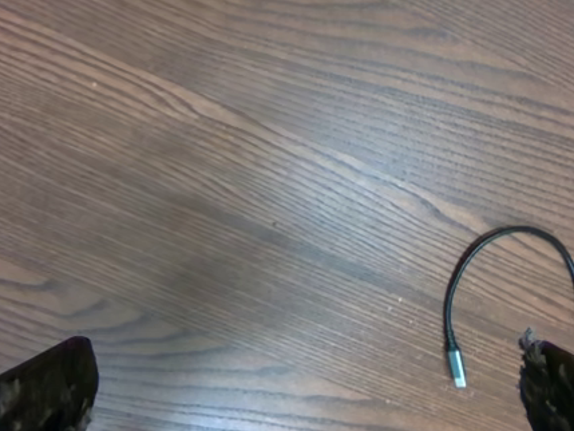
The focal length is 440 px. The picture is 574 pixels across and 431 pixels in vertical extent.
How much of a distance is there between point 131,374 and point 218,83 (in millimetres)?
221

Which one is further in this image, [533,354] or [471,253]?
[471,253]

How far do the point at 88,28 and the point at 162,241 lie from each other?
0.159 meters

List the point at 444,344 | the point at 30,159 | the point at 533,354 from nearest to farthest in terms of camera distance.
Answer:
the point at 533,354, the point at 30,159, the point at 444,344

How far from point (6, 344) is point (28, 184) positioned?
115mm

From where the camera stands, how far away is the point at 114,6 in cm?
31.1

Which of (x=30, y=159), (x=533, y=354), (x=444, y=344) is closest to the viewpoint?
(x=533, y=354)

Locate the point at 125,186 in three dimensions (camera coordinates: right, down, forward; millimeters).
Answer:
(-115, -21, 318)

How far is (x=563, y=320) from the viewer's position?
34.2 cm

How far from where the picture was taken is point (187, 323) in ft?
1.067

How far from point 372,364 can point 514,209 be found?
166mm

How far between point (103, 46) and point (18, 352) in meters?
0.226

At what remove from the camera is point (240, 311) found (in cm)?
32.7

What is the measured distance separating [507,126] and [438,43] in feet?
0.280

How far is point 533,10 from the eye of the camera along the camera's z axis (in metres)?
0.329

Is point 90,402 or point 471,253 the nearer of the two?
point 90,402

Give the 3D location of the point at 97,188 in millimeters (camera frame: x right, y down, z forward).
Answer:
(-135, -20, 317)

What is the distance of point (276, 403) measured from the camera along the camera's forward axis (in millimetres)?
332

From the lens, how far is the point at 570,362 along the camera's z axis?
0.257ft

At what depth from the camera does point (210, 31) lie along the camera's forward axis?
31.5cm

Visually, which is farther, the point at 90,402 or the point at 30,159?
the point at 30,159

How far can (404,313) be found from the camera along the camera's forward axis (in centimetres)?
33.4

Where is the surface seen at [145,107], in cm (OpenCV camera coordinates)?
(-10.1, -7.7, 31.6)
